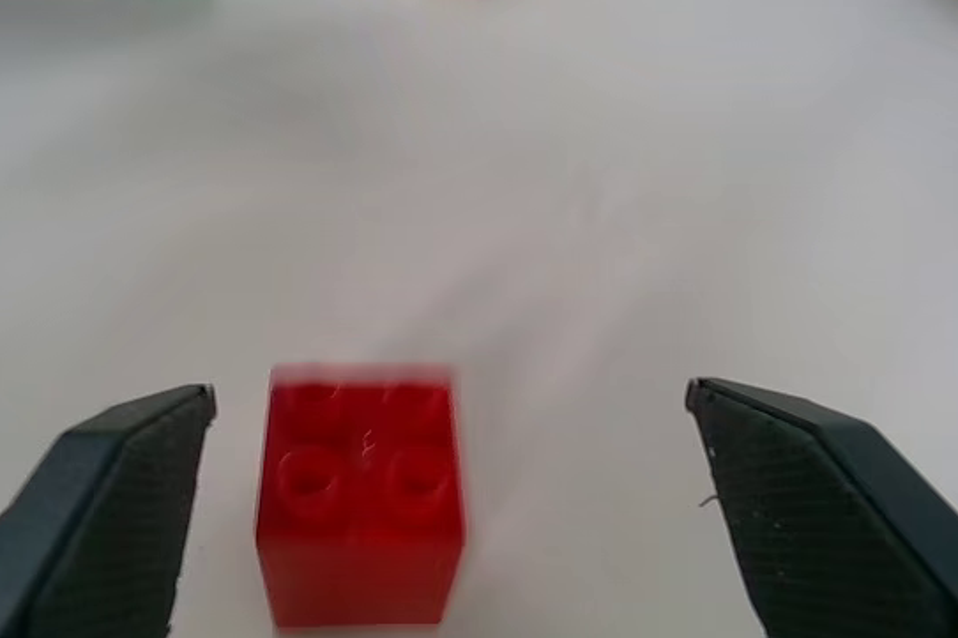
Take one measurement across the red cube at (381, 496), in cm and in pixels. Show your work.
Real size ~ 3.1 cm
Edge pixels: (261, 499), (463, 494)
Apparent size = sqrt((463 - 261)**2 + (499 - 494)**2) = 202 px
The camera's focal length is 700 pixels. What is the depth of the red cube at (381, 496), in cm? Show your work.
Distance = focal length * real size / apparent size = 700 * 3.1 / 202 = 10.7 cm
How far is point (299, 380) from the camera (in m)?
0.119
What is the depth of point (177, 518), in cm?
8.8
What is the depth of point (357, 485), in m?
0.107
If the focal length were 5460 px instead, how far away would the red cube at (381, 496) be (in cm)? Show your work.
Distance = focal length * real size / apparent size = 5460 * 3.1 / 202 = 83.8 cm
